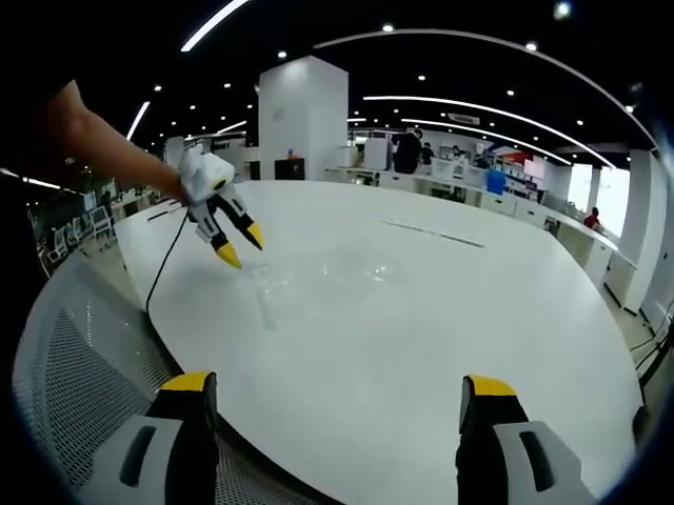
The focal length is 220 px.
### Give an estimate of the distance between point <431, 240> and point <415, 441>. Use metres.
0.457 m

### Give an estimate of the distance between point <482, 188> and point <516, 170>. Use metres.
4.420 m

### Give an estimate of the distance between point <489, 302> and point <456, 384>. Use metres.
0.176 m

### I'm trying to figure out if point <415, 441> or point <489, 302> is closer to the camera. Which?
point <415, 441>

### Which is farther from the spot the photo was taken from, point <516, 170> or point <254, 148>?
point <516, 170>

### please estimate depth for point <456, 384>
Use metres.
0.181 m

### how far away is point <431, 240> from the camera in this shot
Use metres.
0.504 m

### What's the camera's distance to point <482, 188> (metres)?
1.983 m

